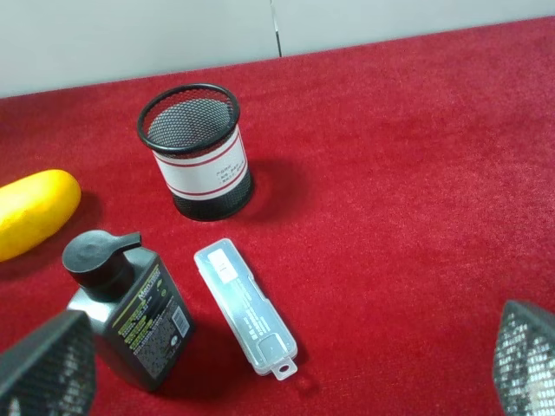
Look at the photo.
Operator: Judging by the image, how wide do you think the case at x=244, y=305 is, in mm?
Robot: 37 millimetres.
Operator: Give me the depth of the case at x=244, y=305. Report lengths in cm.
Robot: 40.8 centimetres.
